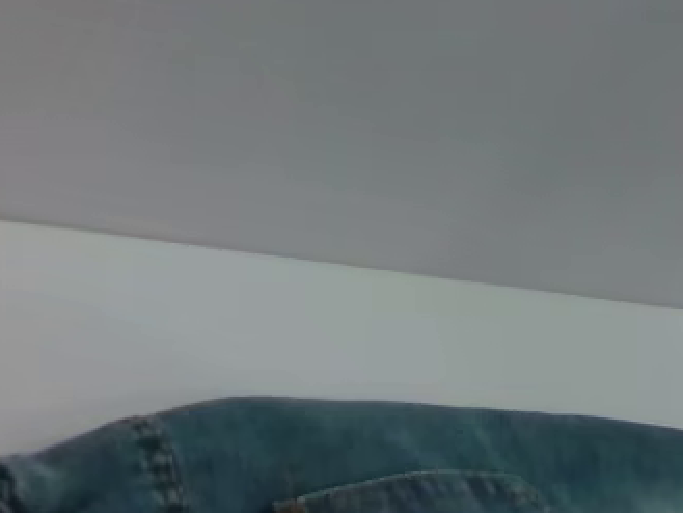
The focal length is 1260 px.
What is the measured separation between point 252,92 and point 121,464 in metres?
0.130

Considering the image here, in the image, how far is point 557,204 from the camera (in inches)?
19.54

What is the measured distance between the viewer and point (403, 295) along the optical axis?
48.4cm

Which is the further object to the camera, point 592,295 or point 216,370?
point 592,295

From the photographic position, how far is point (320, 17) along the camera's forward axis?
1.244 feet

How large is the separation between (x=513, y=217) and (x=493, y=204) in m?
0.016

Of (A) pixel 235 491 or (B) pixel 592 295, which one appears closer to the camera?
(A) pixel 235 491

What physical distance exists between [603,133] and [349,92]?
0.111m

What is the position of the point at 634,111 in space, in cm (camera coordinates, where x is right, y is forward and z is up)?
(10.6, 46.4, 5.3)

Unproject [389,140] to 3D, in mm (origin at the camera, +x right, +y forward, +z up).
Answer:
(16, 434, 40)

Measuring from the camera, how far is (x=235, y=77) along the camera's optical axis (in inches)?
15.30

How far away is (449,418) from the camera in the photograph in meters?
0.421

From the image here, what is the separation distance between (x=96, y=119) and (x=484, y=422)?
0.539 feet

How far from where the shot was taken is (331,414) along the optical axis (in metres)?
0.387

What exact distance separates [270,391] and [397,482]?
0.168ft

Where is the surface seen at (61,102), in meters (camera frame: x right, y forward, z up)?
(-0.084, 0.375, 0.046)

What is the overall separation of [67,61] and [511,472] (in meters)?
0.193

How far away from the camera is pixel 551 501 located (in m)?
0.417

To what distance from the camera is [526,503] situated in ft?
1.340

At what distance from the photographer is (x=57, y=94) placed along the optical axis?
0.372 meters
